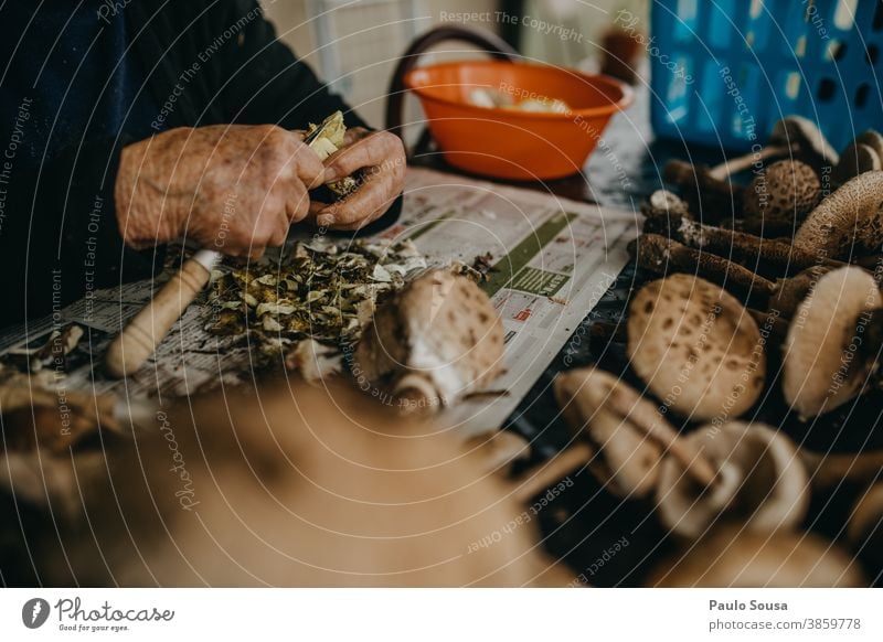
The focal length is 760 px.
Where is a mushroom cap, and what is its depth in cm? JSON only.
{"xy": [759, 563], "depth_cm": 48.2}
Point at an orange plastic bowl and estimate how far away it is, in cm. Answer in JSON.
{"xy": [514, 127], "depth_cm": 81.1}
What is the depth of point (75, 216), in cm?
59.3
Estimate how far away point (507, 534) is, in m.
0.493
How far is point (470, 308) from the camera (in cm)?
52.8
